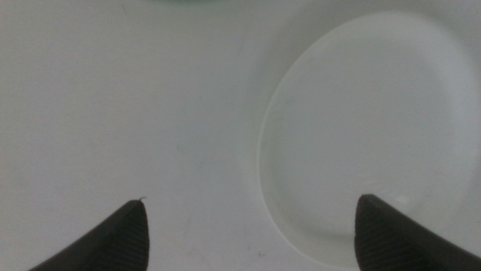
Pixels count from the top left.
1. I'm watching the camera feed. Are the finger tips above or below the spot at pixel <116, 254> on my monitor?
Above.
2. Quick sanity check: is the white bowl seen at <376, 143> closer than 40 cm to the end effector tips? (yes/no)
Yes.
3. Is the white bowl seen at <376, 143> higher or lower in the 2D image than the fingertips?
Higher.
